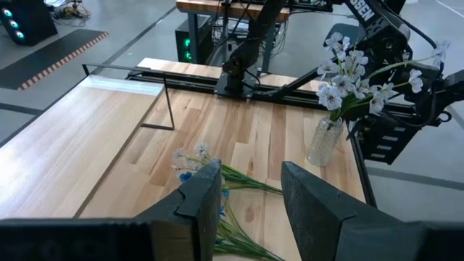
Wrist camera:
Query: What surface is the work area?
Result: It is a light wooden tabletop with a striped, butcher-block look.
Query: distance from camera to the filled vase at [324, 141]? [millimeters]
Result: about 534 millimetres
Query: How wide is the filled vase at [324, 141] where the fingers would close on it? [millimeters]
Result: about 57 millimetres
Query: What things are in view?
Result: There are white flowers in a clear vase, loose flowers with green stems, a wooden board, black robot arm parts, a black gripper, and some dark equipment on the floor.
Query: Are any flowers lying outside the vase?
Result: Yes, some flowers with green stems are lying loose on the wood.
